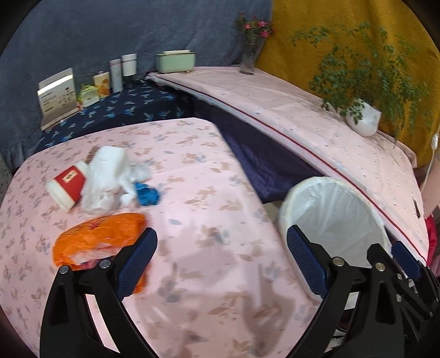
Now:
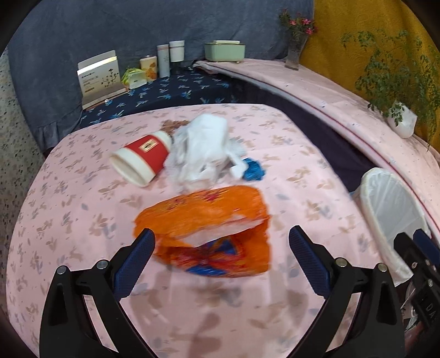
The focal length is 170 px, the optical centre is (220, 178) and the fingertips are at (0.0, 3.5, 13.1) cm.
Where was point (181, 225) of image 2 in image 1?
[69, 248]
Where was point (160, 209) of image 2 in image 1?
[66, 234]
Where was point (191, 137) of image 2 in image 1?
[93, 169]
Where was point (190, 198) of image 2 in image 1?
[84, 225]
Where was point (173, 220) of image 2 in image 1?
[66, 244]
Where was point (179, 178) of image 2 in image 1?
[83, 207]
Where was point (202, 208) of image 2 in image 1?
[83, 235]
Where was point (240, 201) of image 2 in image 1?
[112, 230]
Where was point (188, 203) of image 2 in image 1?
[78, 230]
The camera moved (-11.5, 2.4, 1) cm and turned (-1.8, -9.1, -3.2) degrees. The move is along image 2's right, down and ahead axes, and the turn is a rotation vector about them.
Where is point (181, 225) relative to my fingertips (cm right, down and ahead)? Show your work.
Match in image 1: (69, 248)
Lens distortion: too large to triangulate
Depth by eye: about 13.3 cm
Right of the camera: about -3.2 cm
Down from the camera: about 3.8 cm
From the fingertips = (right, down, depth) - fingertips = (-3.2, 3.8, 13.3) - (0.0, 3.5, 13.1) = (-3.2, 0.3, 0.2) cm
Between the fingers? maybe
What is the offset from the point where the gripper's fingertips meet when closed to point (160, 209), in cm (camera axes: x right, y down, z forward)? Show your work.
Match in image 1: (66, 234)
Lens distortion: too large to triangulate
Depth by eye: about 15.3 cm
Right of the camera: about -5.7 cm
Down from the camera: about 2.9 cm
From the fingertips = (right, down, depth) - fingertips = (-5.7, 2.9, 15.3) - (0.0, 3.5, 13.1) = (-5.7, -0.6, 2.2) cm
Between the fingers? no
